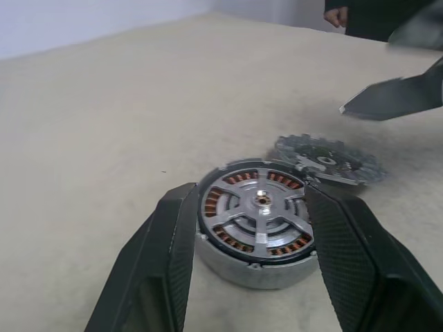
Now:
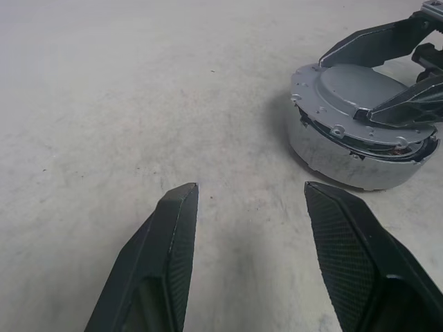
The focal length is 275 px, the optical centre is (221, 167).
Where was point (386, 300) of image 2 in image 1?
on the gripper
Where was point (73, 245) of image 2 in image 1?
out of view
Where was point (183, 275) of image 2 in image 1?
on the gripper
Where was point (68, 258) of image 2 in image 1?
out of view
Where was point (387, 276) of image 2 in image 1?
on the gripper
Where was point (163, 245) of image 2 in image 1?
on the gripper
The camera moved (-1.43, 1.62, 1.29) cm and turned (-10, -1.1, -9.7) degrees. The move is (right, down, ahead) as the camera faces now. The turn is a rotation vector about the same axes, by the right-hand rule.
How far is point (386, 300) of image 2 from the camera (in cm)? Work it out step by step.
Same point in image 1: it moves with the camera, so can't triangulate
Estimated depth ≈ 5.9 cm
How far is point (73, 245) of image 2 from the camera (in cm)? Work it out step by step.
Same point in image 1: out of view, so can't triangulate
Estimated depth ≈ 12.9 cm
